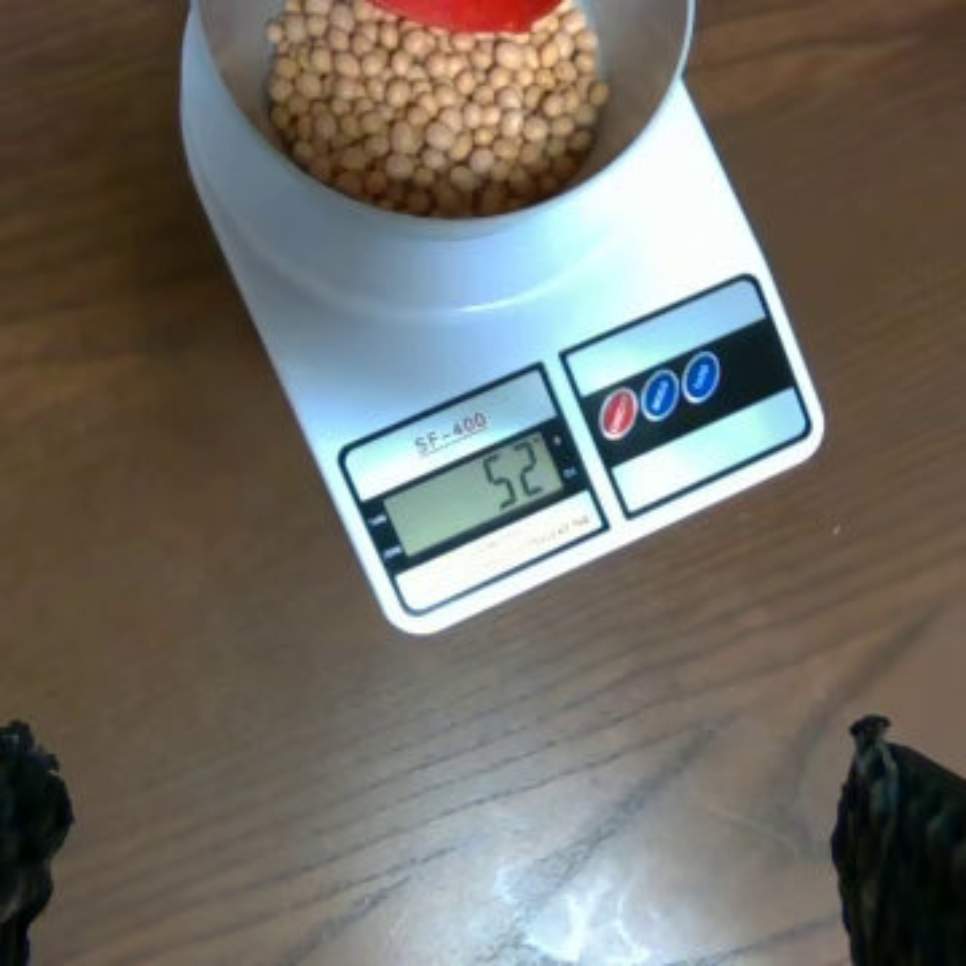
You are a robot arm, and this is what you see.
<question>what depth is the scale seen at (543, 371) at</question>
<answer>Approx. 26.3 cm</answer>
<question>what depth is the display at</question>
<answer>Approx. 26.3 cm</answer>
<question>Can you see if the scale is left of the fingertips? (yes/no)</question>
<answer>No</answer>
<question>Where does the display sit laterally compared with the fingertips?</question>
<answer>1.3 cm right</answer>
